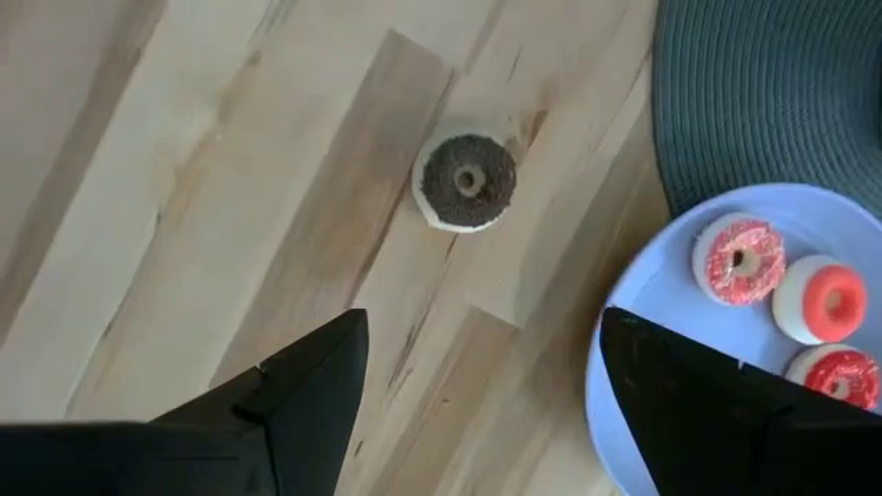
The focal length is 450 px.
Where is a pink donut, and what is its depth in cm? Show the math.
Location: (739, 262)
Endpoints: (705, 292), (771, 227)
Apparent size = √((771 − 705)² + (292 − 227)²) = 93 px
Actual size ≈ 4.8 cm
Depth = focal length × actual size / apparent size = 450 × 4.8 / 93 = 23.2 cm
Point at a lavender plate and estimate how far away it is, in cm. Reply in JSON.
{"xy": [824, 225], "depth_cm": 24.7}
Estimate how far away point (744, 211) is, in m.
0.244
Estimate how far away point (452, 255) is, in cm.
23.6
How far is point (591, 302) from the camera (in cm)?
24.9
